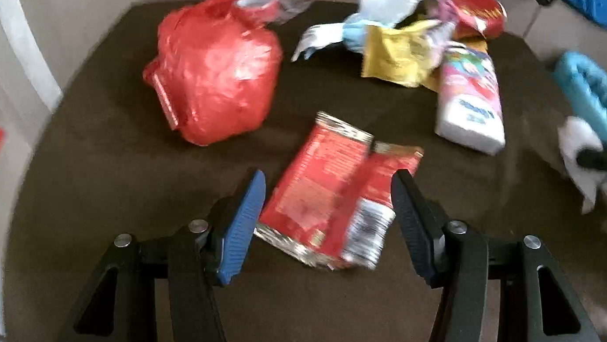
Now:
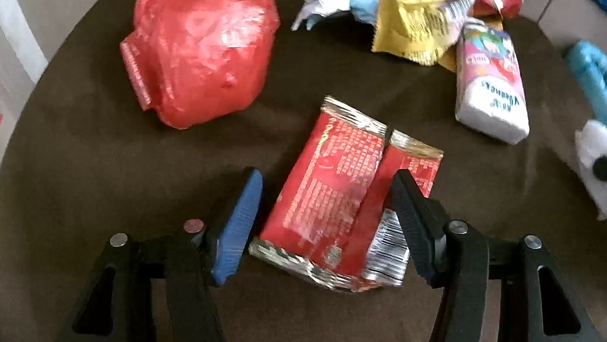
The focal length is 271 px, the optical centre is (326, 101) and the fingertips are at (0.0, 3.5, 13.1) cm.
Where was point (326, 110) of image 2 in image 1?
[318, 122]
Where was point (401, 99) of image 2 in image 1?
[387, 117]
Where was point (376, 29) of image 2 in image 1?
[365, 58]
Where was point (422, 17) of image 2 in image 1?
[406, 45]
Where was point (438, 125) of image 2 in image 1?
[419, 139]
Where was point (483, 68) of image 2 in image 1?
[461, 87]
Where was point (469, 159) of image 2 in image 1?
[448, 167]
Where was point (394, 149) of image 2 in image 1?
[377, 155]
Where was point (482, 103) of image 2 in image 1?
[459, 118]
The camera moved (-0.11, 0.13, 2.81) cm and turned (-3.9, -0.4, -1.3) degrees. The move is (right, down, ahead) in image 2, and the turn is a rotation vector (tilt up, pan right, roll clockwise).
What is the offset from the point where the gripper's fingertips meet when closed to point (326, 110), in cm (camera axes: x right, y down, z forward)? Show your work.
Same point in image 1: (318, 122)
Lens distortion: small
Without the rotation = (318, 122) rotated by (3.9, 0.4, 1.3) degrees = (320, 103)
Shift in y = 103 - 110 = -7 px, too small to triangulate
Depth ≈ 14.4 cm
Right of the camera = (x - centre x) × depth / focal length = (326 - 326) × 14.4 / 271 = 0.0 cm
Down from the camera = (y - centre y) × depth / focal length = (110 - 101) × 14.4 / 271 = 0.5 cm
Offset = (right, down, depth) - fingertips = (0.0, 0.5, 14.4) - (0.0, 3.5, 13.1) = (0.0, -3.0, 1.3) cm
Between the fingers? no
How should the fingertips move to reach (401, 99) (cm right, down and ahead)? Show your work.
Same point in image 1: (387, 117)
Lens distortion: small
Without the rotation = (387, 117) rotated by (3.9, 0.4, 1.3) degrees = (389, 100)
Shift in x = 389 - 401 = -12 px
Pixels from centre = 389 - 326 = 63 px
Depth = (focal length × move right - pixels from centre × move ahead) / shift = (271 × (-0.11) - 63 × 2.81) / (-12) = (-29.81 - 177.03) / (-12) = -206.84 / (-12) = 17.2 cm
Right of the camera = (x - centre x) × depth / focal length = (401 - 326) × 17.2 / 271 = 4.8 cm
Down from the camera = (y - centre y) × depth / focal length = (99 - 101) × 17.2 / 271 = -0.1 cm
Offset = (right, down, depth) - fingertips = (4.8, -0.1, 17.2) - (0.0, 3.5, 13.1) = (4.8, -3.6, 4.1) cm
Between the fingers? no
